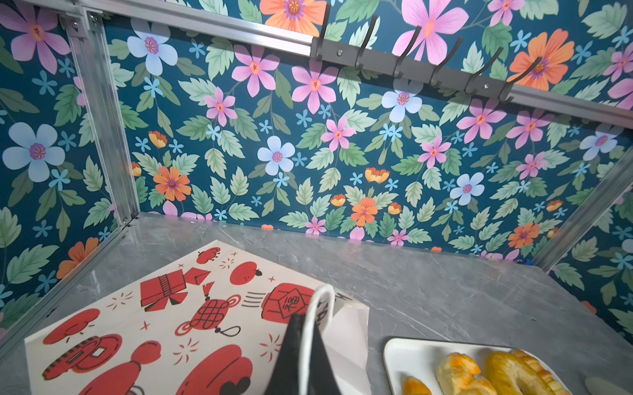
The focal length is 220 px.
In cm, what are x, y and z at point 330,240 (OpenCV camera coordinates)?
(6.9, 9.8, 57.8)

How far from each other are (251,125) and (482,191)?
60.8cm

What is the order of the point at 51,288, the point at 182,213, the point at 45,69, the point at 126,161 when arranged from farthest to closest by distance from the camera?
1. the point at 182,213
2. the point at 126,161
3. the point at 51,288
4. the point at 45,69

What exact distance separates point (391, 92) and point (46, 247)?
2.313ft

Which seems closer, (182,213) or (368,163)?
(368,163)

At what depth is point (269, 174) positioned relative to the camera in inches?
21.25

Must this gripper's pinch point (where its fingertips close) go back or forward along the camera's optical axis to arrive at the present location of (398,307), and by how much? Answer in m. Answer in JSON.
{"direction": "forward", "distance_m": 0.351}

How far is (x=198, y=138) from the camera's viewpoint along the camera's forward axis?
1.615 ft

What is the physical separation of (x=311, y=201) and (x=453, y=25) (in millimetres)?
437

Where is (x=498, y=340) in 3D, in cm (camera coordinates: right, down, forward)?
(37.5, 25.2, 42.2)

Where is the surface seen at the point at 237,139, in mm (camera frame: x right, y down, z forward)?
(-150, -129, 498)

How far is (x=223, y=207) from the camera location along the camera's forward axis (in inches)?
22.56

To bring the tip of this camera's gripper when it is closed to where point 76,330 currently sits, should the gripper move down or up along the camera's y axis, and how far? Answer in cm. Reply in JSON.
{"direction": "down", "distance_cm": 4.4}

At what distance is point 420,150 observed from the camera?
0.527 meters

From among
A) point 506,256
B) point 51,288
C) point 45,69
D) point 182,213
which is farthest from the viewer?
point 506,256

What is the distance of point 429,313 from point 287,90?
1.697 ft

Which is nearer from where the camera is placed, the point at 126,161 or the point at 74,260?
the point at 74,260

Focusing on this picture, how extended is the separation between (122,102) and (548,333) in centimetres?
99.0

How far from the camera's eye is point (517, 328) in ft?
1.495

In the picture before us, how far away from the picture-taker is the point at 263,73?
44.2cm

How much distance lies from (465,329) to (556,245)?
0.494m

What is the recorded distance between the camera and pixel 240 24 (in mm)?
377

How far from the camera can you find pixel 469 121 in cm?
49.9

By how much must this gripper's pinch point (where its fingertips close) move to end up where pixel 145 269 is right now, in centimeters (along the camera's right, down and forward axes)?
(-29.7, 7.0, 32.0)

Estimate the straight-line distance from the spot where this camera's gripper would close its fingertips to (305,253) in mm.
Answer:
437

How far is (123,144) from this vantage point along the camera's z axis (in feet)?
1.592

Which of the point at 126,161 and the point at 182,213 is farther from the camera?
the point at 182,213
